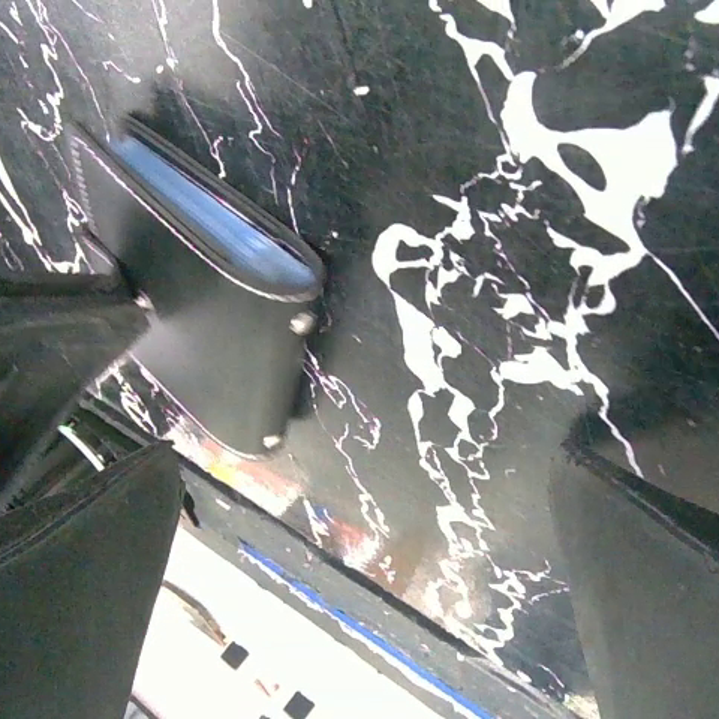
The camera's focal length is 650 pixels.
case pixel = [222, 321]
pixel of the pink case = not in the image
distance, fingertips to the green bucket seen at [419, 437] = not in this picture
